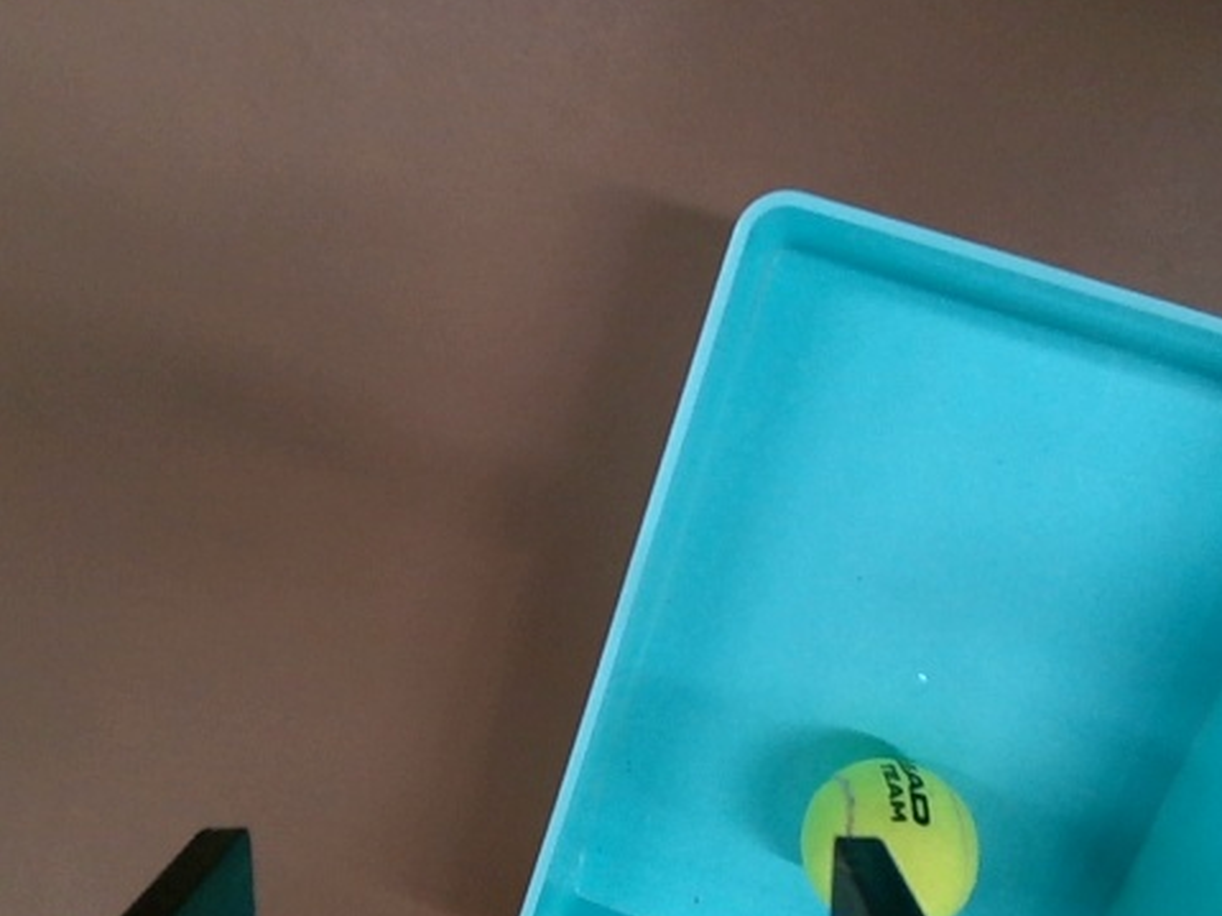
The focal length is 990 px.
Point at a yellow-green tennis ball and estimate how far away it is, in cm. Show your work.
Position in the image: (891, 799)
Opposite edges: (807, 816), (978, 857)
Size in the image = sqrt((978 - 807)**2 + (857 - 816)**2) = 176 px
Physical size ~ 6.3 cm
Distance = focal length * physical size / size in the image = 990 * 6.3 / 176 = 35.4 cm
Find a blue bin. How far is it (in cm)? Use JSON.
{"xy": [1072, 539], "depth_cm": 37.3}
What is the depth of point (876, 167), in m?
0.349
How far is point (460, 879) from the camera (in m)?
0.450
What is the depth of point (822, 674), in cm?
40.2
